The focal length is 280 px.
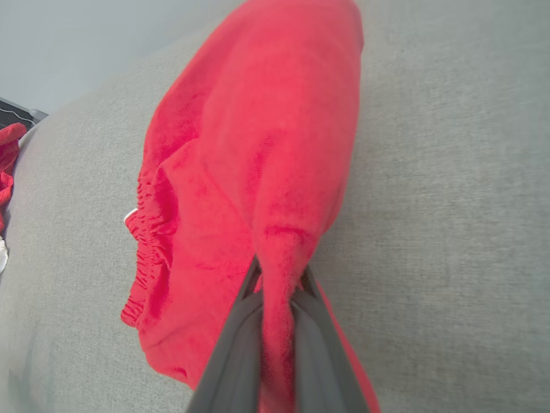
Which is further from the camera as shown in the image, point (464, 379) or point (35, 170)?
point (35, 170)

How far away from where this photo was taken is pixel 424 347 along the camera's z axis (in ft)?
0.359

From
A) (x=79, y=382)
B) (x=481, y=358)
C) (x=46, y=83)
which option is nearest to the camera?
(x=481, y=358)

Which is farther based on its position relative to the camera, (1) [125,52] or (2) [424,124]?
(1) [125,52]

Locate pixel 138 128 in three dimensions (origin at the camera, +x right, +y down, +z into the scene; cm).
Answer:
(-12.6, -7.2, 26.4)

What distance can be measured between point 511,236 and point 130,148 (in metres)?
0.278

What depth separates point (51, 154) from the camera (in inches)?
14.70

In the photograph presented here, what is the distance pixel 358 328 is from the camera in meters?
0.123

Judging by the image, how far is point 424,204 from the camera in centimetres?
12.4

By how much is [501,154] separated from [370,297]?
0.080 m

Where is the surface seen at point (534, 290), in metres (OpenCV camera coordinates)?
(0.095, 0.030, 0.098)

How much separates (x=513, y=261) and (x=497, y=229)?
0.044ft

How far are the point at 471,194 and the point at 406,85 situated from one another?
0.211 ft

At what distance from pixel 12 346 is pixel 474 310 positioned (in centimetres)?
45.8

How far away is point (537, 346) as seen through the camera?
93 millimetres

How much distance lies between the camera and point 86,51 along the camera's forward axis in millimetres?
676

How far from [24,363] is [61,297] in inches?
4.44

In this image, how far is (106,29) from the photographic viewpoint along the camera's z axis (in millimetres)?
615

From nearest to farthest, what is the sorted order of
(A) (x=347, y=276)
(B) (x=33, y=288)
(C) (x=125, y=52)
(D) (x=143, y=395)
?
1. (A) (x=347, y=276)
2. (D) (x=143, y=395)
3. (B) (x=33, y=288)
4. (C) (x=125, y=52)

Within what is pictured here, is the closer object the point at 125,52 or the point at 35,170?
the point at 35,170

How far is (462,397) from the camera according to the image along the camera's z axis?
9.9cm

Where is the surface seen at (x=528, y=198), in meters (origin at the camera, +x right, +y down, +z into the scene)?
(0.097, -0.003, 0.106)

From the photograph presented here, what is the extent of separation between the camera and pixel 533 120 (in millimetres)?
112
